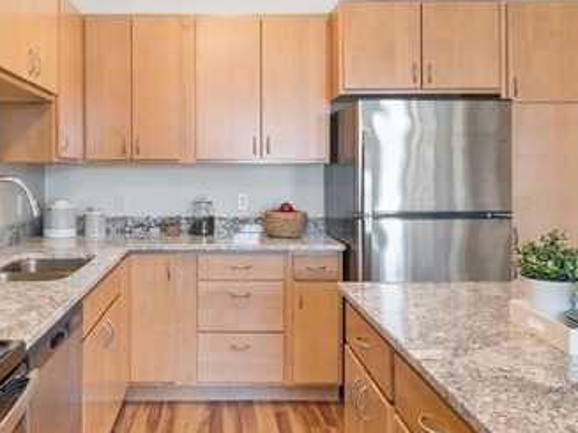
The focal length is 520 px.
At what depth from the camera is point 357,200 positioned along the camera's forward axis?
9.33 ft

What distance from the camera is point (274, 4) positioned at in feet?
11.0

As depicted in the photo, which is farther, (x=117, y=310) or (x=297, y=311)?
(x=297, y=311)

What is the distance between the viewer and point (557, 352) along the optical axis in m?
1.24

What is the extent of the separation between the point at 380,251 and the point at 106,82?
187 centimetres

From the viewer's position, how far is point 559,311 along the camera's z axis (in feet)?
4.54

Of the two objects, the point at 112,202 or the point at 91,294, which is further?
the point at 112,202

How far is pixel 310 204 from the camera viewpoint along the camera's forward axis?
11.6 feet

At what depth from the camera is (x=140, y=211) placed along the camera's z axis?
3392mm

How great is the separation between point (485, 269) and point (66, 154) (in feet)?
7.73

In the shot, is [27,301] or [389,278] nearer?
[27,301]

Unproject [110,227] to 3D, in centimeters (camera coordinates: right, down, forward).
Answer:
(-119, 7, 334)

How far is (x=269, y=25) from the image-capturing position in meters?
3.10

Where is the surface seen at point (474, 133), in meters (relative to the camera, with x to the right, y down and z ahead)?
(0.97, -0.45, 2.91)

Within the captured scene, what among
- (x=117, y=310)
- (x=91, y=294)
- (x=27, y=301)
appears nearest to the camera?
(x=27, y=301)

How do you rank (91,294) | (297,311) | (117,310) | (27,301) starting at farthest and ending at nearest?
(297,311) → (117,310) → (91,294) → (27,301)

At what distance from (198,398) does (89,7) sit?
8.28 feet

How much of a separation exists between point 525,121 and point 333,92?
1084 mm

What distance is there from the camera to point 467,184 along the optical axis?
2921 millimetres

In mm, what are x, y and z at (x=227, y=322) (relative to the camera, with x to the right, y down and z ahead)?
(-358, 586, 2931)

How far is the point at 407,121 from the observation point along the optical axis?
2.82m

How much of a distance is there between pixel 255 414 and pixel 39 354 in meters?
1.73

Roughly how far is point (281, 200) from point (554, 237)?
2.18 m
